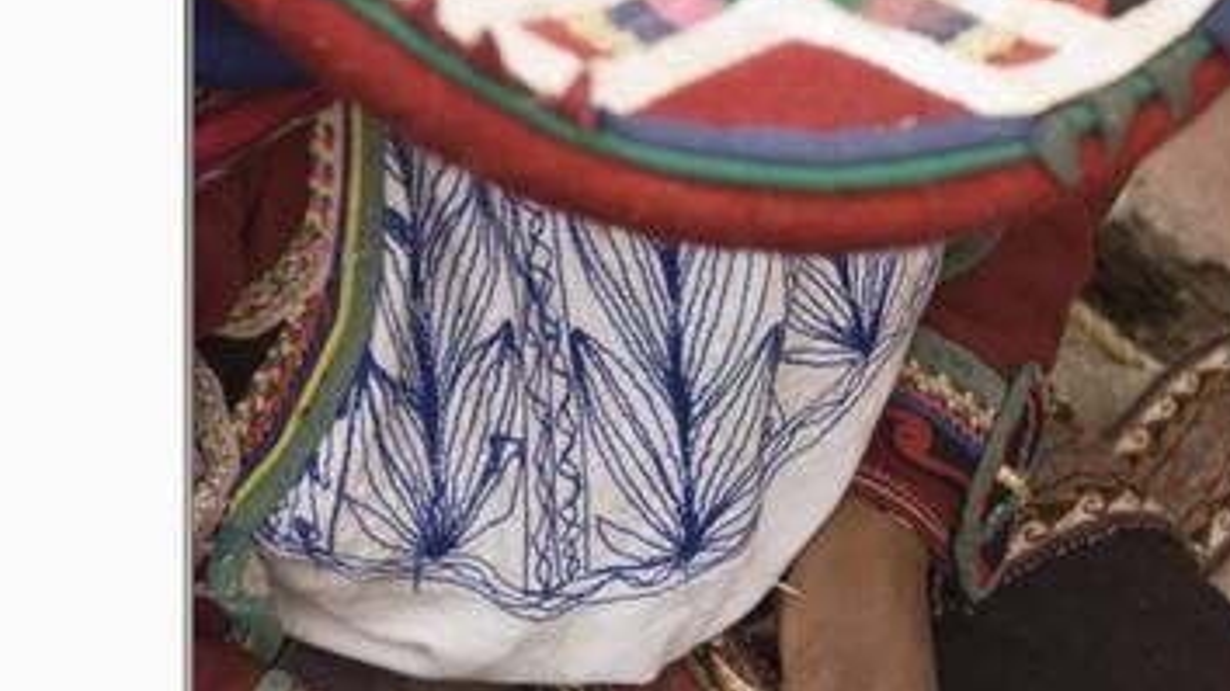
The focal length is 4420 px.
narrower than 0.5 feet, the embroidered white cloth? no
For this image, determine the depth of the embroidered white cloth. ~5.0 feet
